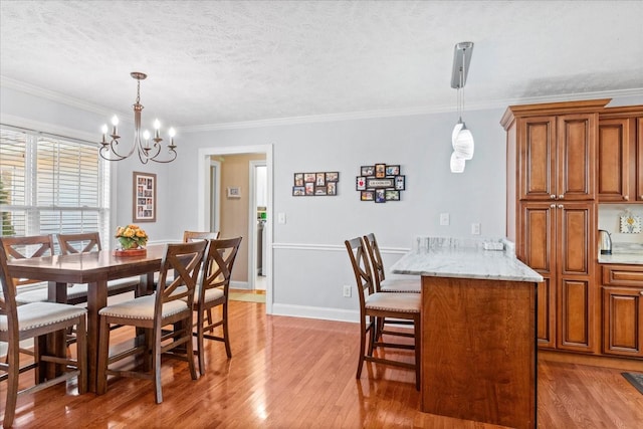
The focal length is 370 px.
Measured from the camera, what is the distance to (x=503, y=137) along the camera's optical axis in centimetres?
369

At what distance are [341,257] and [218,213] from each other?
256cm

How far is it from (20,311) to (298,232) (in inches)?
105

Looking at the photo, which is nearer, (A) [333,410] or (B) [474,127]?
(A) [333,410]

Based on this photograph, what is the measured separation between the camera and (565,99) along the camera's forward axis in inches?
138

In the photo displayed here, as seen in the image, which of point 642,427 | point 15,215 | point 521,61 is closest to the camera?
point 642,427

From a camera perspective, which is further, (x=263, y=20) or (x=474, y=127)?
(x=474, y=127)

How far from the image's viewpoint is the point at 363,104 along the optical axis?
3.84 m

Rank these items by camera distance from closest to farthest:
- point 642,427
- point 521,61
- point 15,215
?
point 642,427 < point 521,61 < point 15,215

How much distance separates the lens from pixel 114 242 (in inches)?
162

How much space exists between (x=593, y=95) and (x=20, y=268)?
185 inches

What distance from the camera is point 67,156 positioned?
3.65m

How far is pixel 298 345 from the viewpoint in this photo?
3.42 metres

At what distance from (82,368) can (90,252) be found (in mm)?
1067

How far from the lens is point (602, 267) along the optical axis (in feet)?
9.86

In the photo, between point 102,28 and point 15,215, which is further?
point 15,215

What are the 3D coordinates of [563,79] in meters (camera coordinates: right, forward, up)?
(1.99, 3.09, 1.11)

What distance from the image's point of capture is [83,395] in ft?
7.91

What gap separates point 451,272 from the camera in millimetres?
2145

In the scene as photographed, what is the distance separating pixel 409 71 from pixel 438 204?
1492 millimetres

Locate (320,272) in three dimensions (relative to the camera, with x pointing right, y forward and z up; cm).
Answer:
(-1, 431, -67)

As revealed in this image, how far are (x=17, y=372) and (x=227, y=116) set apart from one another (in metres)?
3.09

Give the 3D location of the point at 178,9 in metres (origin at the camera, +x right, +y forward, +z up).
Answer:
(-0.78, 2.04, 1.11)
